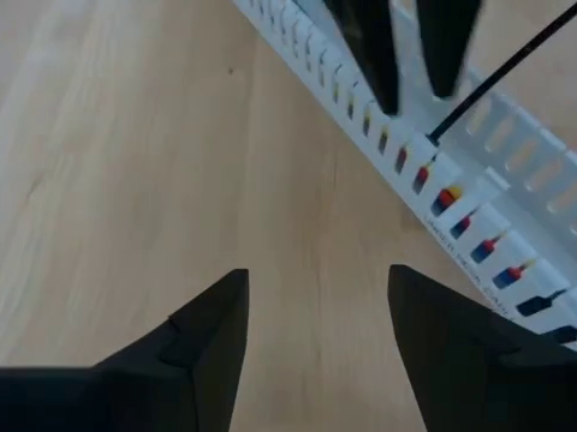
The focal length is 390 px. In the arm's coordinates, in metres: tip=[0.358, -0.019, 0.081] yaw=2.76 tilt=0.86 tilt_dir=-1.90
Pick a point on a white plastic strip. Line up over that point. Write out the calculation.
White plastic strip: pixel (529, 217)
Where the gripper would land: (313, 348)
Error right in the picture ≈ 0.115 m
Error up in the picture ≈ 0.062 m
Picture right, in the arm's axes = (cos(yaw), sin(yaw)) = (cos(2.76), sin(2.76)) = (-0.928, 0.372)
Picture up, in the arm's axes = (-sin(yaw), cos(yaw)) = (-0.372, -0.928)
Move = error right × picture right + error up × picture up = 0.115 × (-0.928, 0.372) + 0.062 × (-0.372, -0.928) = (-0.130, -0.015) m
Target = tip + move = (0.358, -0.019) + (-0.130, -0.015) = (0.228, -0.034) m
Distance to move = √((-0.130)² + (-0.015)²) = 0.131 m
Lined up already (within 0.02 m)? 0.131 ≥ 0.02, so no
